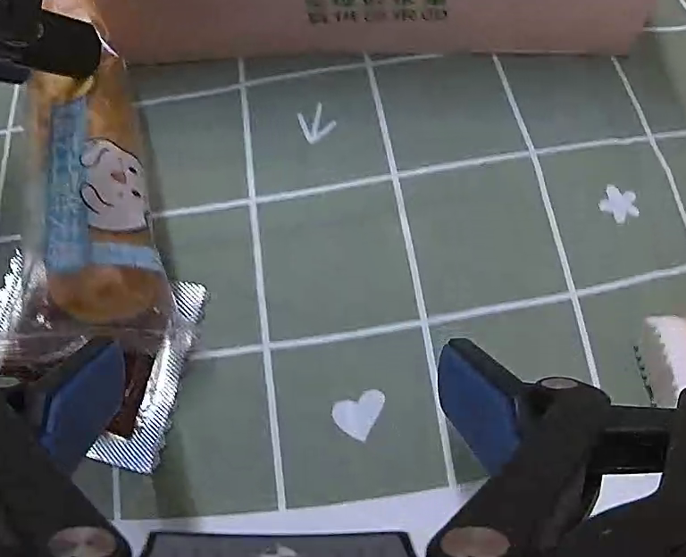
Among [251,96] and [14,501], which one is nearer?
[14,501]

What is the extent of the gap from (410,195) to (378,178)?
0.041 ft

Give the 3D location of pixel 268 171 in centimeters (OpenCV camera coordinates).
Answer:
(-2.5, -3.6, 22.1)

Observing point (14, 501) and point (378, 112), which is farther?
point (378, 112)

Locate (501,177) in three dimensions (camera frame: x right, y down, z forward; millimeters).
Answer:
(53, -33, 215)

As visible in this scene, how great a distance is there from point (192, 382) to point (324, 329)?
0.140 feet

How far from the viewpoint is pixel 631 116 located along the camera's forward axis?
221mm

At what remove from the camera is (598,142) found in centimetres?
21.8

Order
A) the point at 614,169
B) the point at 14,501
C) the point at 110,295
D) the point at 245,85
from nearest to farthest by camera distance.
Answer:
the point at 14,501 < the point at 110,295 < the point at 614,169 < the point at 245,85

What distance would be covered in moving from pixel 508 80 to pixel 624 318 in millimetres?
96

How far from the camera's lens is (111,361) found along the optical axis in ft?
0.386

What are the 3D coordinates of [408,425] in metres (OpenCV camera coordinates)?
(0.019, 0.042, 0.187)

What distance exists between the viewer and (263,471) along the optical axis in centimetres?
18.4

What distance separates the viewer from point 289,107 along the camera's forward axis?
231 millimetres

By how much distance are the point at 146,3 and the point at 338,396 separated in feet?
0.490

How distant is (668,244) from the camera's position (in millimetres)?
202

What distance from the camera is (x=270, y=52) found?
23.8 centimetres

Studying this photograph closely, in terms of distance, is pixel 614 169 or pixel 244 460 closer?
pixel 244 460

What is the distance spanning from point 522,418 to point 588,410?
0.012 metres

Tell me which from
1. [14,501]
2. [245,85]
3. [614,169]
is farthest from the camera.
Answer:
[245,85]

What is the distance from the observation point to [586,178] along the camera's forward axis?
0.213 meters

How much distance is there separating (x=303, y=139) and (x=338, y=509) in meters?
0.123

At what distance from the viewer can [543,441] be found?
80mm
